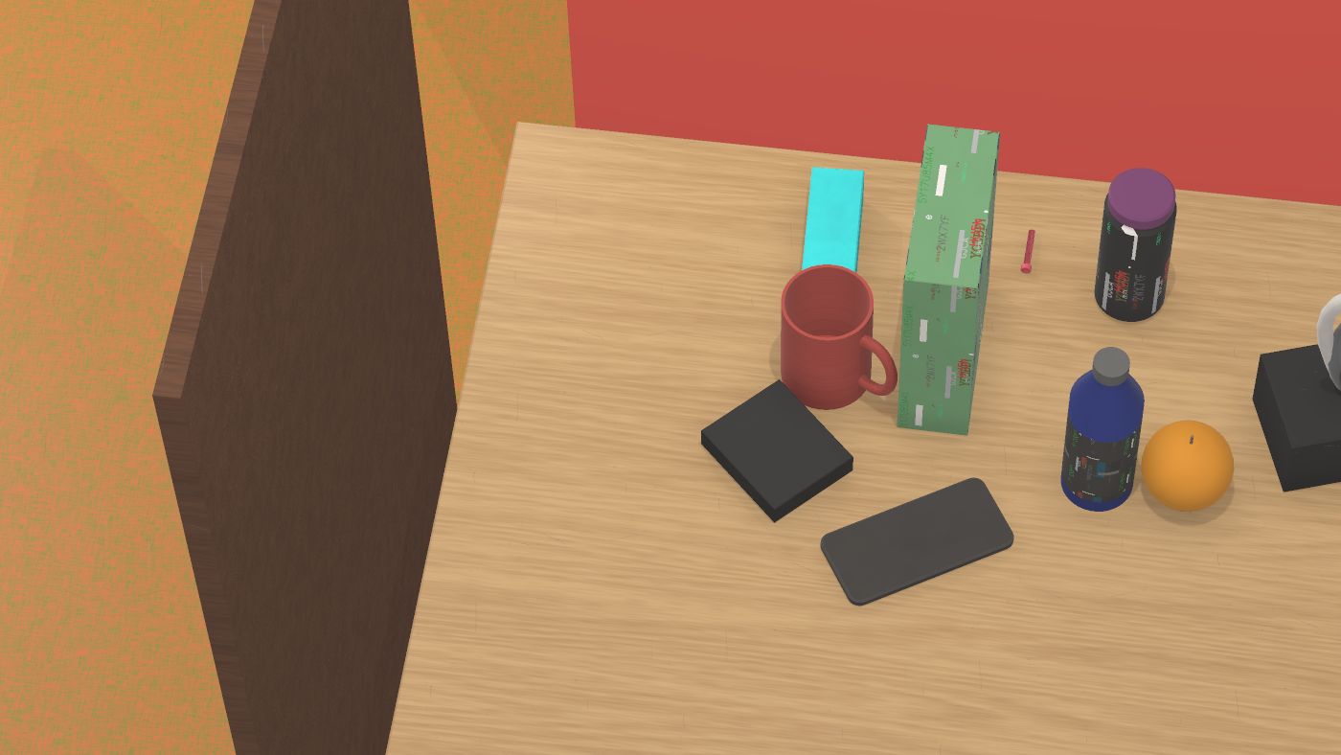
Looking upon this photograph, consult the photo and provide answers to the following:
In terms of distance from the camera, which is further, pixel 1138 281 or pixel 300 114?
pixel 1138 281

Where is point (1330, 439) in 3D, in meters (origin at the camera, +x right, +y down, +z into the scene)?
(0.551, 0.052, 3.362)

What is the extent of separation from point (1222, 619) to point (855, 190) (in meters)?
0.51

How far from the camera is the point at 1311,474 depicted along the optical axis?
3401mm

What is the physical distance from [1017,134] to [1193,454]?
767 mm

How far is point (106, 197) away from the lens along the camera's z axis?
4542mm

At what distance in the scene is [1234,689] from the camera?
10.871 feet

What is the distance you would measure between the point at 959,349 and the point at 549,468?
0.37 meters

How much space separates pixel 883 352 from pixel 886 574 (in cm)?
18.8

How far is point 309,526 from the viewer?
335.2 cm

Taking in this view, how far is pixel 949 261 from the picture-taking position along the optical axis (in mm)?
3289

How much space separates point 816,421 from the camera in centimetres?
344.2

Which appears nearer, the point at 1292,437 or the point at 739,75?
the point at 1292,437

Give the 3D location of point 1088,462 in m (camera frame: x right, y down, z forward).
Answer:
(0.348, 0.071, 3.353)

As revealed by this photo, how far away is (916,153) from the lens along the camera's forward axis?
161.63 inches

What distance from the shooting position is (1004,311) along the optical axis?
3.53m

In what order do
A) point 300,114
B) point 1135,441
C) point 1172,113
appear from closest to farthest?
1. point 300,114
2. point 1135,441
3. point 1172,113

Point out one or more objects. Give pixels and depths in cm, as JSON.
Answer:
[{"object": "bottle", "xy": [1102, 433], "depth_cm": 331.1}, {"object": "box", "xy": [777, 450], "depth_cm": 342.6}]
